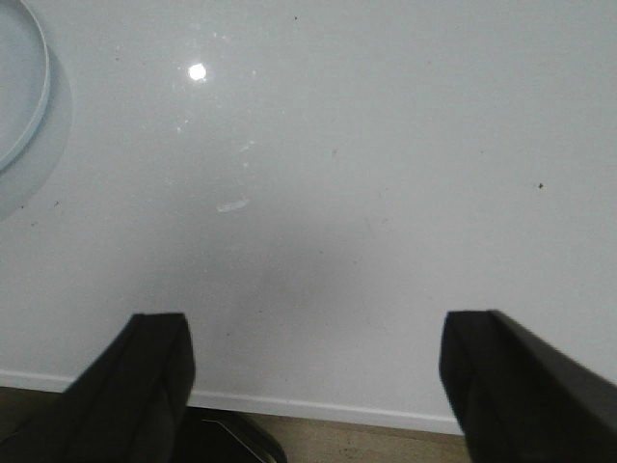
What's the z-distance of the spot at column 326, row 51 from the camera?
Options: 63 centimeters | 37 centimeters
37 centimeters
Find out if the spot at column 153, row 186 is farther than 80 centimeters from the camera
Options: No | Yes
No
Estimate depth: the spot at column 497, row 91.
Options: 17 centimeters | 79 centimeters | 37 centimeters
37 centimeters
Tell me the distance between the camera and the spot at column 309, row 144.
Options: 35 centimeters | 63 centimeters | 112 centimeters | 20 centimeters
35 centimeters
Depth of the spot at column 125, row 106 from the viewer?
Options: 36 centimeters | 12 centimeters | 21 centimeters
36 centimeters
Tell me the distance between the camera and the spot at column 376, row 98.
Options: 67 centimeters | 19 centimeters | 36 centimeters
36 centimeters
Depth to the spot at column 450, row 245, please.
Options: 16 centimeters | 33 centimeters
33 centimeters
